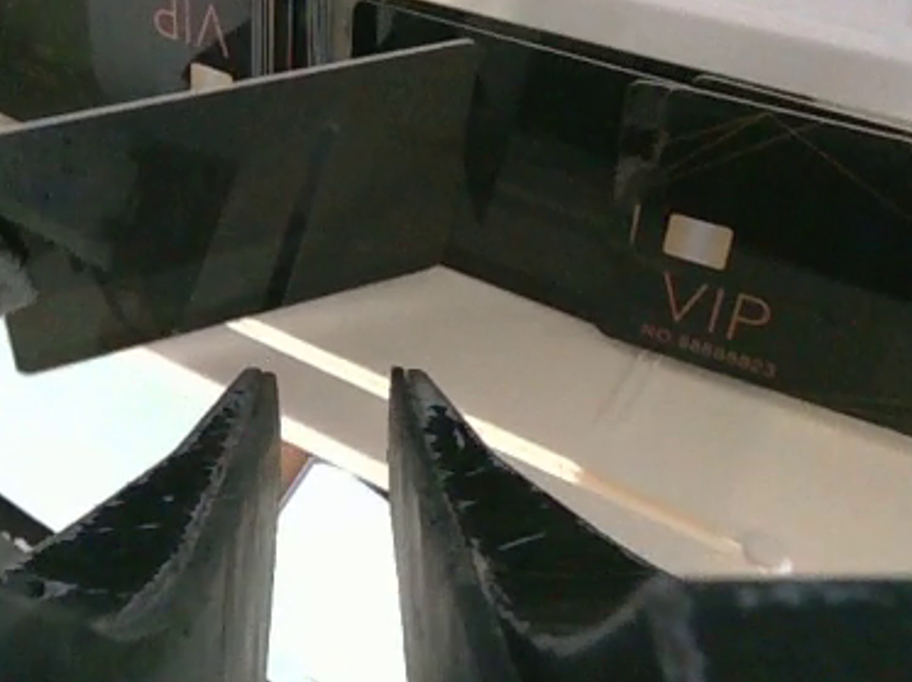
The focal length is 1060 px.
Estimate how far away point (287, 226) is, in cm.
19.3
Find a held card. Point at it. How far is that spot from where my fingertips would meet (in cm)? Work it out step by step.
Where the fingertips would meet: pixel (332, 387), depth ≈ 14.9 cm
Held card: pixel (245, 201), depth ≈ 18.4 cm
Forward = object depth − fingertip depth = 18.4 − 14.9 = 3.5 cm
Right of the fingertips ≈ -1.5 cm
Down from the fingertips ≈ -2.8 cm
Total distance = √(forward² + right² + down²) = √(3.5² + (-1.5)² + (-2.8)²) = 4.7 cm
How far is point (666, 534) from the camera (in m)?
0.171
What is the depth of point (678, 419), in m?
0.192
